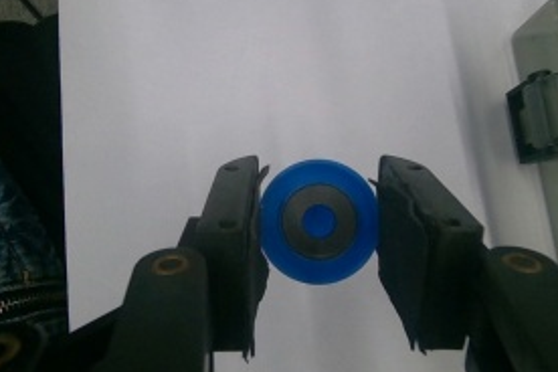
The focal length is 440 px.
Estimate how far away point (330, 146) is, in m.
0.161
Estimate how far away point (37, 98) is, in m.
0.269
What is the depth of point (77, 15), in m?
0.171
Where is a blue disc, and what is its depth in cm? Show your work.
Pixel: (318, 203)
Edges: (319, 160), (319, 284)
Size in pixels = 284 − 160 = 124 px
Actual size ≈ 2.5 cm
Depth = focal length × actual size / size in pixels = 440 × 2.5 / 124 = 8.9 cm
